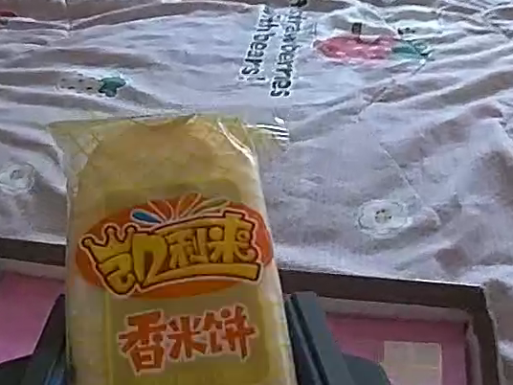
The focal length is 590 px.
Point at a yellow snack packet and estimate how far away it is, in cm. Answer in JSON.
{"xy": [176, 307], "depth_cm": 9.9}
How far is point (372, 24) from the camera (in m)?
0.620
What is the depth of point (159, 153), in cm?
11.8
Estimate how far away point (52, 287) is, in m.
0.356
